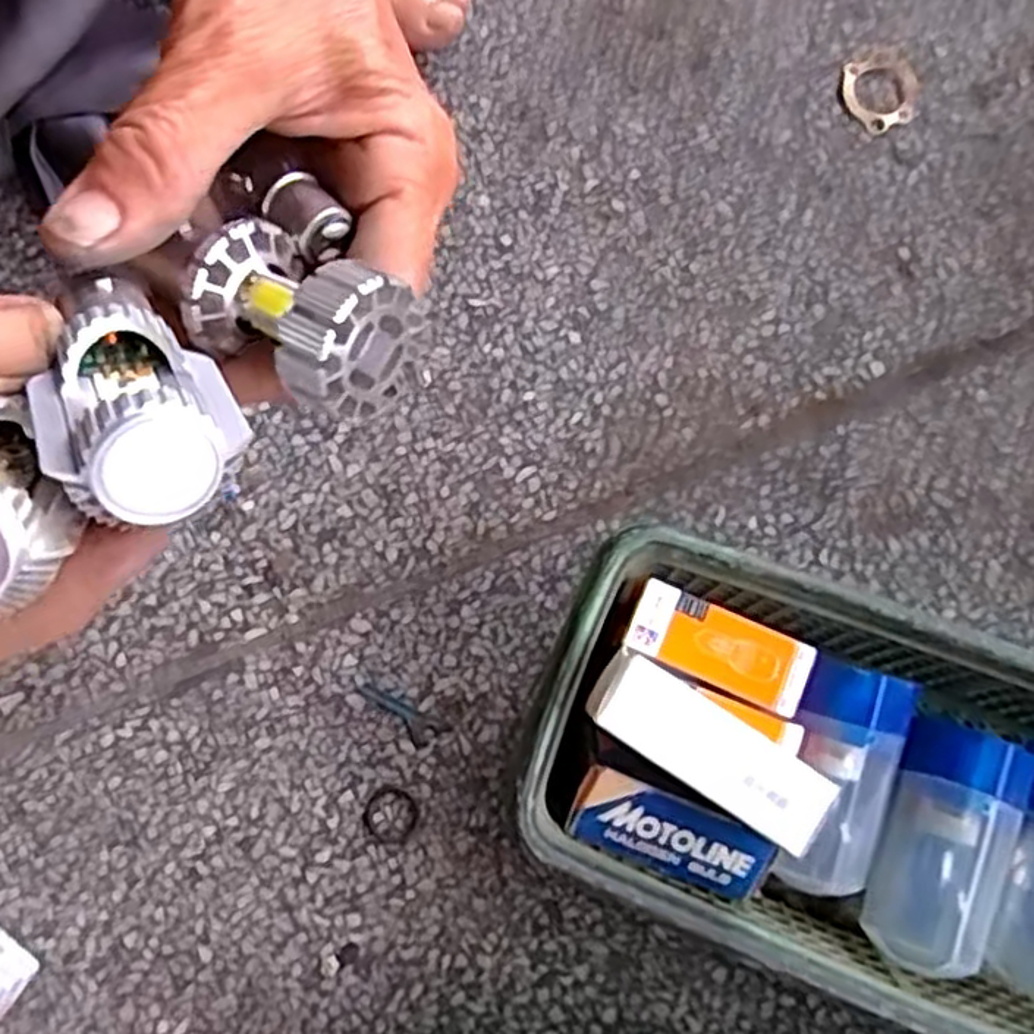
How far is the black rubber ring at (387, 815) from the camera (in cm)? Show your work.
Endpoints: (390, 784), (390, 845)
Physical size ~ 2.4 cm
Apparent size = 845 - 784 = 61 px
Focal length ~ 960 px
Depth = focal length * physical size / apparent size = 960 * 2.4 / 61 = 37.8 cm
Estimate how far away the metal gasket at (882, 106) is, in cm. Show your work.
Endpoints: (879, 50), (879, 136)
Physical size ~ 3.9 cm
Apparent size = 136 - 50 = 86 px
Depth = focal length * physical size / apparent size = 960 * 3.9 / 86 = 43.5 cm
